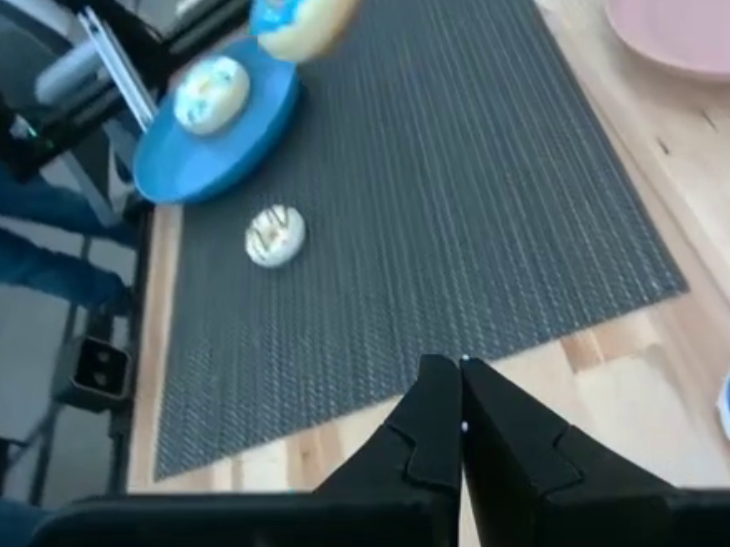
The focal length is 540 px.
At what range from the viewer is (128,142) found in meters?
0.675

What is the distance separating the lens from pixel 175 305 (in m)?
0.464

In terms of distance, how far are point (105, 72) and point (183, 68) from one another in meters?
0.114

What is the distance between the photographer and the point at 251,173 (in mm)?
495

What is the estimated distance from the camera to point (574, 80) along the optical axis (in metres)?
0.347

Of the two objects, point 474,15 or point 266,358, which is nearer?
point 266,358

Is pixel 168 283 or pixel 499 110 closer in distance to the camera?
pixel 499 110

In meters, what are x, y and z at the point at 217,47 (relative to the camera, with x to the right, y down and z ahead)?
(-0.176, -0.270, 0.663)

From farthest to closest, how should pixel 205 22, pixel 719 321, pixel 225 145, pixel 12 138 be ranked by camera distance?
pixel 12 138, pixel 205 22, pixel 225 145, pixel 719 321

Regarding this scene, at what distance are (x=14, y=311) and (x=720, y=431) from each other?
2.874m

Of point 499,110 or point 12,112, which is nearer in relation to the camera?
point 499,110

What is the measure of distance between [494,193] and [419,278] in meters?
0.072

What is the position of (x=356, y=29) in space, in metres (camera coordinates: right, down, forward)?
(-0.007, -0.232, 0.519)

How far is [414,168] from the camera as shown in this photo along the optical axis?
0.388 metres

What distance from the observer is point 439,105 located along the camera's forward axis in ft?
1.333

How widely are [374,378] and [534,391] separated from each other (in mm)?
97

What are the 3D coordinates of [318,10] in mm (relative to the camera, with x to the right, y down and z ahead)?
(-23, -135, 282)

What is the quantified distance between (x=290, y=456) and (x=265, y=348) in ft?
0.273

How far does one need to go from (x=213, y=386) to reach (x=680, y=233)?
31.5cm

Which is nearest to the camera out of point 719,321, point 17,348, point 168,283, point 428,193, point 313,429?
point 719,321

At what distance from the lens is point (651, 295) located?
0.257 meters

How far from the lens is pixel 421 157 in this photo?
0.390m

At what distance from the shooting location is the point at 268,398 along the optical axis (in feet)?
1.178
